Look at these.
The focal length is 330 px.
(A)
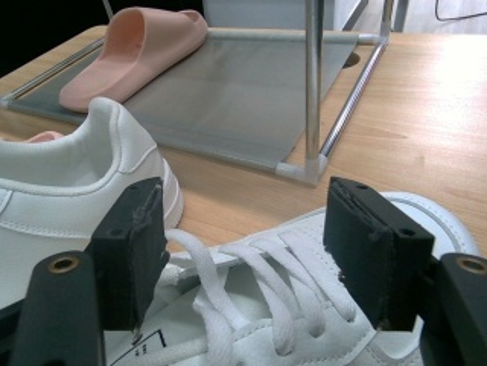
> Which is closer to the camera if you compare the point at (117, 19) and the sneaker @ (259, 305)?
The sneaker @ (259, 305).
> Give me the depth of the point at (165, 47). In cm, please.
44.1 centimeters.
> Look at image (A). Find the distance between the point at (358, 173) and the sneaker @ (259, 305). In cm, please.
17.5 centimeters.
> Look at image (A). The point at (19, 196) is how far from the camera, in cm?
16.8 centimeters.
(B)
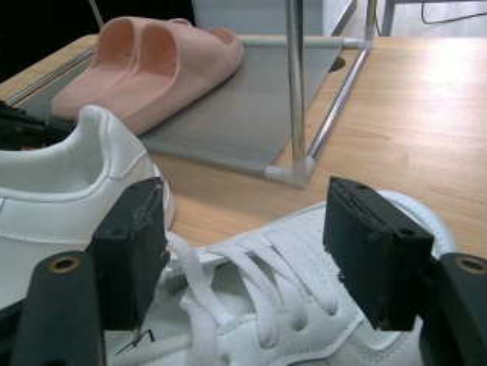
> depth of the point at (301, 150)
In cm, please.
25.5 centimeters.
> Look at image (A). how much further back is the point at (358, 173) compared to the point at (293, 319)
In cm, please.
15.9 centimeters.
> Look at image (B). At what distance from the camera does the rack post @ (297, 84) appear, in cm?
21.6 centimeters.
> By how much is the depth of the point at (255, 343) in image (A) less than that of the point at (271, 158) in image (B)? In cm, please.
19.6 centimeters.
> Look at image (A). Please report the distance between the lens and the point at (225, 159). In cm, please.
30.6 centimeters.
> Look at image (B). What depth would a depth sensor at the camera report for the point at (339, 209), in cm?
9.3 centimeters.
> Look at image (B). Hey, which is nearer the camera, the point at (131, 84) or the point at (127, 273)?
The point at (127, 273).
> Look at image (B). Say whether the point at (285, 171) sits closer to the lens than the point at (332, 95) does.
Yes.
